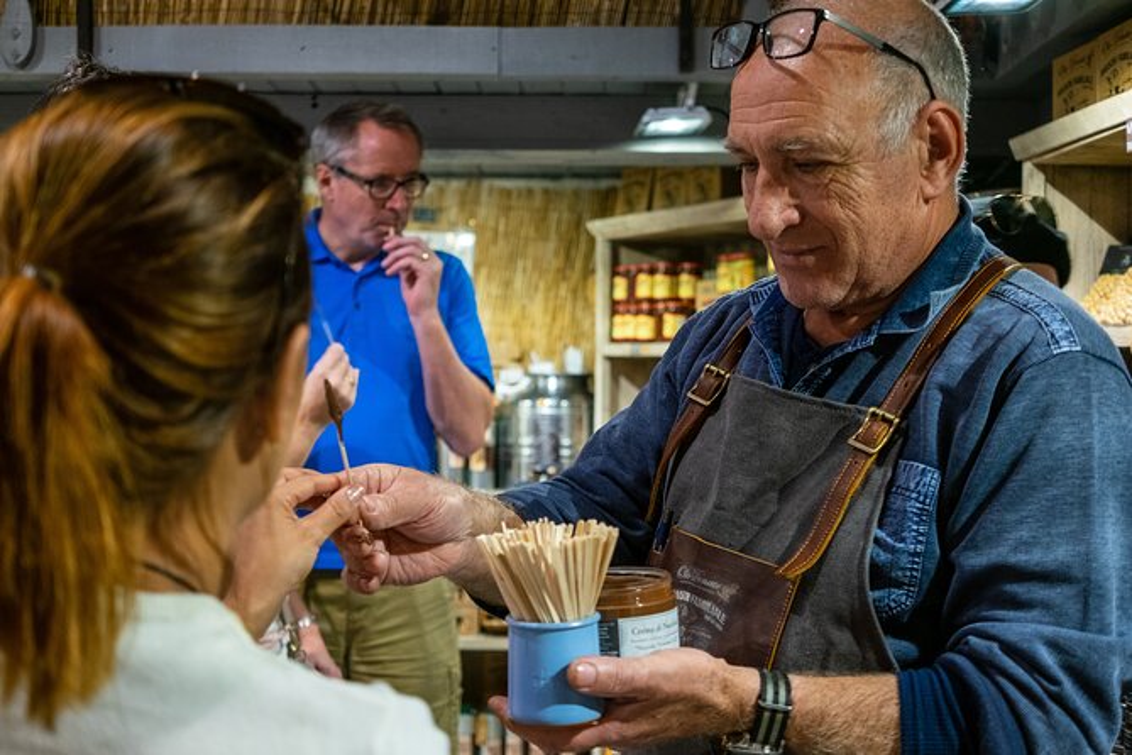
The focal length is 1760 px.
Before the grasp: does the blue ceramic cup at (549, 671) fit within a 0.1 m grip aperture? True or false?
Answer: True.
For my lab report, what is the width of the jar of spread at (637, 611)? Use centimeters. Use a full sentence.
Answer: The estimated width of the jar of spread at (637, 611) is 6.9 cm.
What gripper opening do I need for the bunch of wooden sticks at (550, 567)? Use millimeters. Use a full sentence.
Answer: Side to side, the width of the bunch of wooden sticks at (550, 567) is about 89 mm.
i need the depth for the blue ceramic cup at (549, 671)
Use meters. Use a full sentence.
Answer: The blue ceramic cup at (549, 671) lies at roughly 1.330 m from the camera.
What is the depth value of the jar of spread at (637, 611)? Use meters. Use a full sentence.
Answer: Relative to the camera, the jar of spread at (637, 611) sits at a depth of 1.366 m.
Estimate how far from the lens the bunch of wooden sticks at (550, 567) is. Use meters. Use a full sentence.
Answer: The depth of the bunch of wooden sticks at (550, 567) is 1.317 m.
